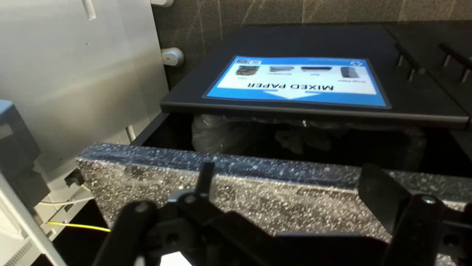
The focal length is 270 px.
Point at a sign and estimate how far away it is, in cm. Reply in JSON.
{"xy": [307, 79], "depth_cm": 49.7}
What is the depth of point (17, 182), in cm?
46.1
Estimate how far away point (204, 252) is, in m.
0.100
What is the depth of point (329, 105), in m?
0.412
